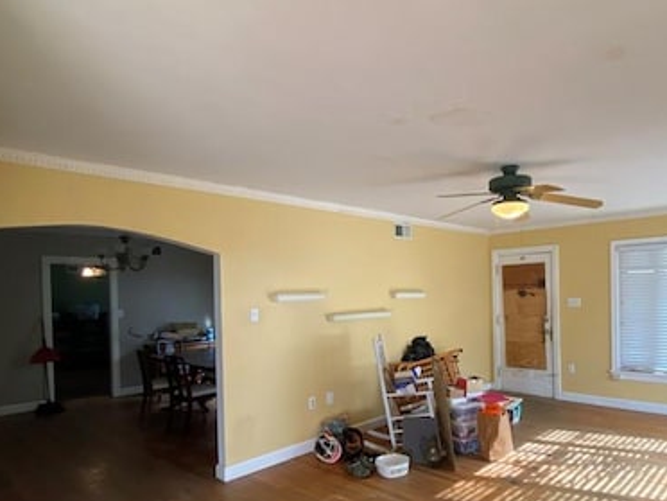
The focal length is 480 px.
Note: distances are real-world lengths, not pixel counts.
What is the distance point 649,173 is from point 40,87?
3.94 m

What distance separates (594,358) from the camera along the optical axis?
5.74m

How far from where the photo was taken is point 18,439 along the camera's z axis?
560 cm

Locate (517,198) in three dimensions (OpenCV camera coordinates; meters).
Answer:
(1.33, -0.36, 3.36)

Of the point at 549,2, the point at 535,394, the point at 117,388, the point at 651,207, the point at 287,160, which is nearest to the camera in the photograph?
the point at 549,2

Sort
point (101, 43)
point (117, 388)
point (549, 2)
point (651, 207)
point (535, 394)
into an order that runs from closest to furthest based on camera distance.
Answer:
point (549, 2), point (101, 43), point (651, 207), point (535, 394), point (117, 388)

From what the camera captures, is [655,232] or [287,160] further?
[655,232]

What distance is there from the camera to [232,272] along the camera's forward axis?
4.25 meters

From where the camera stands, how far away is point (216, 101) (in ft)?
8.00

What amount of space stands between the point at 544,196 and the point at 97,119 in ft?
9.43

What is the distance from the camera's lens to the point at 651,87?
6.89 ft

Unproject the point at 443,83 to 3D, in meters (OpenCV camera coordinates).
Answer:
(0.50, -0.71, 2.14)

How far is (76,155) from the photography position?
3.37 m

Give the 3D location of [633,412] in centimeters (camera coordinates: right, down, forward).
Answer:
(364, 196, 529)

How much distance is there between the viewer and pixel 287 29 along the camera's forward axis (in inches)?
69.9

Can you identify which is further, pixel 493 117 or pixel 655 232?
pixel 655 232

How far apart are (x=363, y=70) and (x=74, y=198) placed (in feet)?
7.74

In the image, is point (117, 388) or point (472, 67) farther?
point (117, 388)

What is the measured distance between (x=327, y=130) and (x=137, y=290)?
629cm

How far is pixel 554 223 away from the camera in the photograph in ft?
20.3

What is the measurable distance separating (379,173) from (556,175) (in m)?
1.41

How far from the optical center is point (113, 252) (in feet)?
25.8

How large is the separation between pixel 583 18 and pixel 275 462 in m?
4.07
